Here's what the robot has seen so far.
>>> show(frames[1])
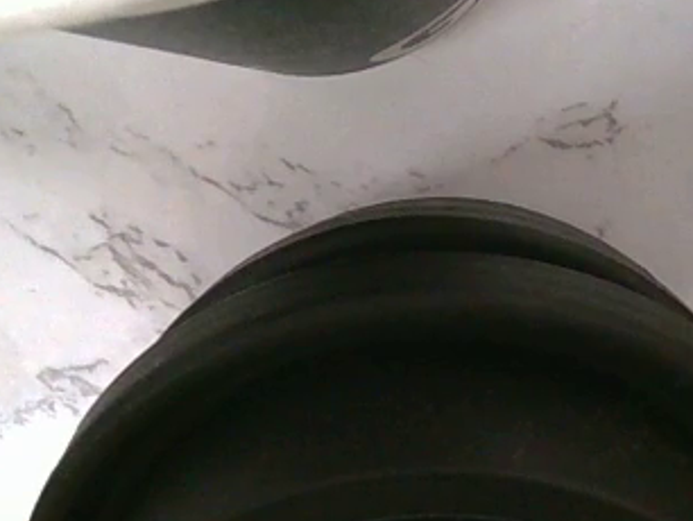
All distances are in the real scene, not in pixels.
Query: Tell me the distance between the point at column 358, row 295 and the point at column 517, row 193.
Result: 7.8 centimetres
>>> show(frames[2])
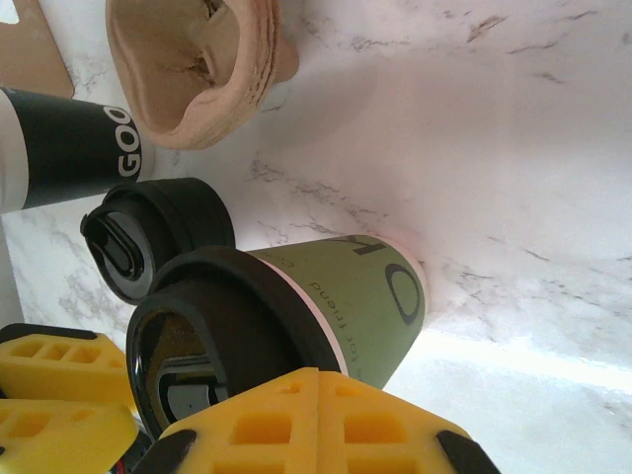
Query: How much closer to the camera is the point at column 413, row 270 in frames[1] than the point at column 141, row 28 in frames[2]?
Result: 13.6 centimetres
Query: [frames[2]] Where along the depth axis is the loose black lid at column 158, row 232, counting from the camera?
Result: 23.5 centimetres
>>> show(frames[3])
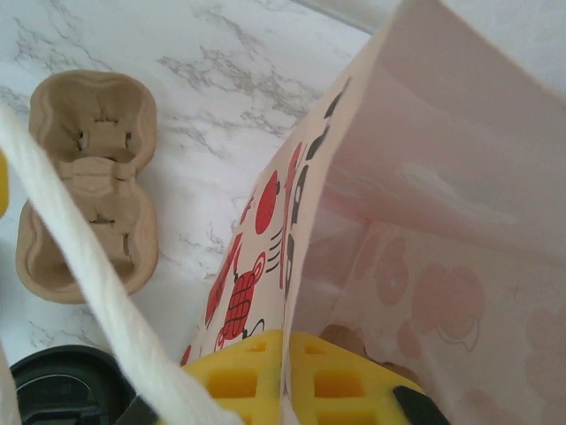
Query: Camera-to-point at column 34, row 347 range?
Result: 30.4 centimetres
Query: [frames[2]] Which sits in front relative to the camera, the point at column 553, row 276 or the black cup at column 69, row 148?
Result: The point at column 553, row 276
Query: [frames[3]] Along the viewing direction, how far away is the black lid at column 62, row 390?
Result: 20.3 centimetres
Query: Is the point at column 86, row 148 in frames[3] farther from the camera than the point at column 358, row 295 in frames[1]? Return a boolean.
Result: True
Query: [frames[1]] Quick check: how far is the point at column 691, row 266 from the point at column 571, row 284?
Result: 7.6 centimetres
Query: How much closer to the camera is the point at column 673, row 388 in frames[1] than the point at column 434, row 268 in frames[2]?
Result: 11.2 centimetres
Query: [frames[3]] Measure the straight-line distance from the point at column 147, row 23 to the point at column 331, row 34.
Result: 24.1 centimetres
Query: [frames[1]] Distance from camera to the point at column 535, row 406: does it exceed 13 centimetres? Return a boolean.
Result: False
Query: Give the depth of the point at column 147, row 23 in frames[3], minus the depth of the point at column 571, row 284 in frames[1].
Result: 33.8 centimetres
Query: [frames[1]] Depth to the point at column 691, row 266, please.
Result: 14.6 centimetres
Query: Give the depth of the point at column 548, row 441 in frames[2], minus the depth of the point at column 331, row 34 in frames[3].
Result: -30.8 centimetres
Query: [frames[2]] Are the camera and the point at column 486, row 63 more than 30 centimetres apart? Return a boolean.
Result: False
